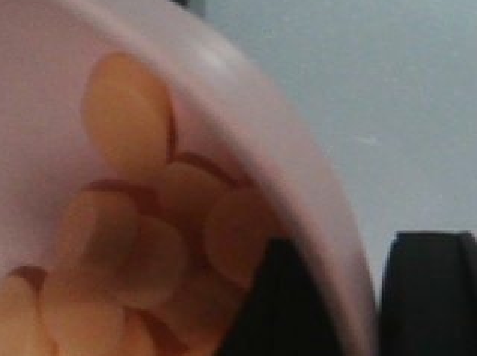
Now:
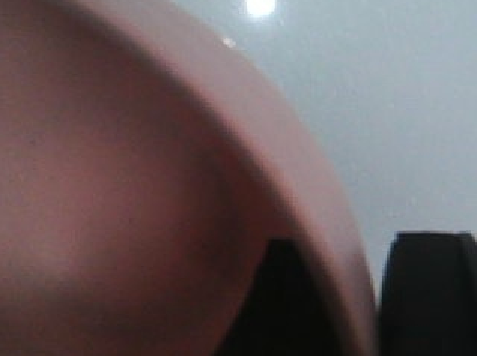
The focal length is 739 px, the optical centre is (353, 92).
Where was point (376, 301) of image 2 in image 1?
on the gripper
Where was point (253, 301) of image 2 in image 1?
on the gripper
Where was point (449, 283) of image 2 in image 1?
on the gripper
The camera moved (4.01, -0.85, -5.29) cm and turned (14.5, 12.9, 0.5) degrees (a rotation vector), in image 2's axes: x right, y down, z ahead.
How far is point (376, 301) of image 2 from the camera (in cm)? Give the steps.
Same point in image 1: it moves with the camera, so can't triangulate
Depth by eye ~ 9.9 cm
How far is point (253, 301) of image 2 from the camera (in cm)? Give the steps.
Same point in image 1: it moves with the camera, so can't triangulate
Depth by eye ~ 9.6 cm
